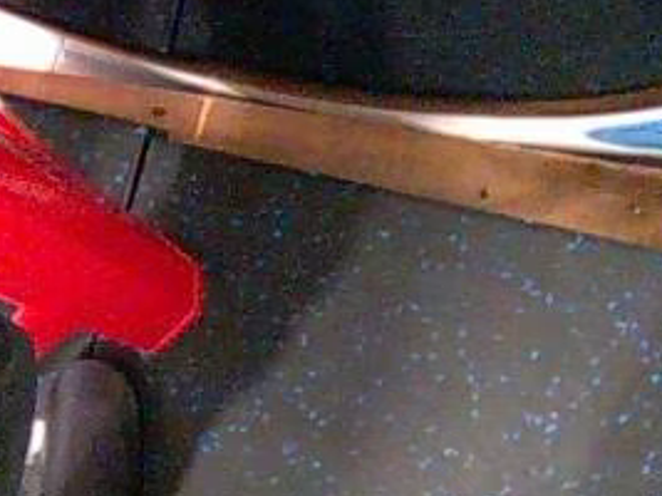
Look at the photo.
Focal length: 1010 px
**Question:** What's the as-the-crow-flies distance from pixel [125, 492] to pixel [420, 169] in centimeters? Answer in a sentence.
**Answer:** The vector from pixel [125, 492] to pixel [420, 169] has a length of 28.2 centimeters.

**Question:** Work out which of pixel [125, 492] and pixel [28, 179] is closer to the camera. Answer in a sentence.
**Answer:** Between pixel [125, 492] and pixel [28, 179], the one more in the foreground is pixel [28, 179].

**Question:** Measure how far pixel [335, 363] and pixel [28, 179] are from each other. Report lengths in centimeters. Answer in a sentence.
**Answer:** The distance of pixel [335, 363] from pixel [28, 179] is about 25.0 centimeters.

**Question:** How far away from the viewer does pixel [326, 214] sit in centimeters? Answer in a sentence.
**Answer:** The range from the camera to pixel [326, 214] is 63.1 centimeters.

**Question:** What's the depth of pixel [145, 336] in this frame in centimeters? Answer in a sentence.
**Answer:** In camera coordinates, pixel [145, 336] has a depth of 59.1 centimeters.

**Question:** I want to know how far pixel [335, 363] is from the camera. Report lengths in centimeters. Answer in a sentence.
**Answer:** From the lens, pixel [335, 363] is about 61.6 centimeters away.

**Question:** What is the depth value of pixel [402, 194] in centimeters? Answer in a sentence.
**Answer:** The depth at pixel [402, 194] is 62.8 centimeters.

